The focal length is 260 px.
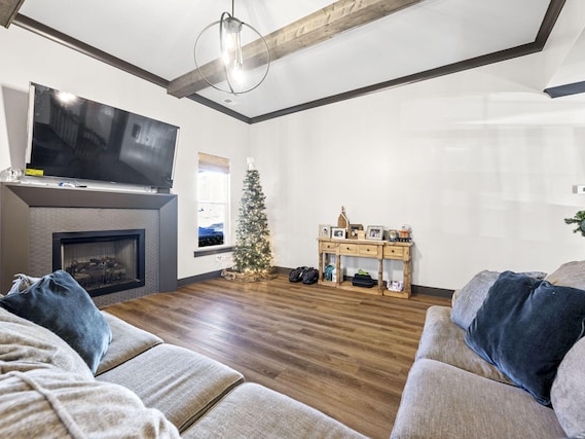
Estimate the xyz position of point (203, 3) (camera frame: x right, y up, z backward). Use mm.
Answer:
(-849, 2047, -2463)

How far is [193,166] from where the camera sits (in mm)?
4289

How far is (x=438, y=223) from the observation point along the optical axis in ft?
11.9

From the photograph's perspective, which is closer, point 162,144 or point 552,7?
point 552,7

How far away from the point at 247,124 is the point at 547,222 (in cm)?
496

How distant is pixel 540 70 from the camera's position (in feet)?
9.98

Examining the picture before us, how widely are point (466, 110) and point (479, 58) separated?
64cm

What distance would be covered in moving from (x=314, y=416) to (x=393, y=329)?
201cm

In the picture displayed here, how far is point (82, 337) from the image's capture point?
1156mm

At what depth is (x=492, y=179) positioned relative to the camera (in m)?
3.31

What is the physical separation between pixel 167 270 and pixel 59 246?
4.25ft

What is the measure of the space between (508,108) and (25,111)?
18.0 feet

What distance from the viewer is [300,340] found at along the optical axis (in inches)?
93.8

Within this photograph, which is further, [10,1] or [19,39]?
[19,39]

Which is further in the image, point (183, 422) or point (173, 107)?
point (173, 107)

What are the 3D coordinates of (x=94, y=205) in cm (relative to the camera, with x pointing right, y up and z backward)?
(-237, 17, -310)

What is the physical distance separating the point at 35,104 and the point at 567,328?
4.19 m

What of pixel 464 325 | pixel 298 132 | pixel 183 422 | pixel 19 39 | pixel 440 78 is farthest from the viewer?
pixel 298 132

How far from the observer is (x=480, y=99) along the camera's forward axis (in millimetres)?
3381

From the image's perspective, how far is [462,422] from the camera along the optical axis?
88 centimetres

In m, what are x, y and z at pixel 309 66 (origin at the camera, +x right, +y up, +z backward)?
(0.24, 2.09, -3.55)

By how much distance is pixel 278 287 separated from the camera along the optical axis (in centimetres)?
414

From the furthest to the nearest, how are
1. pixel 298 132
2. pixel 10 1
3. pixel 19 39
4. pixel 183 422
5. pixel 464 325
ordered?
pixel 298 132
pixel 19 39
pixel 10 1
pixel 464 325
pixel 183 422
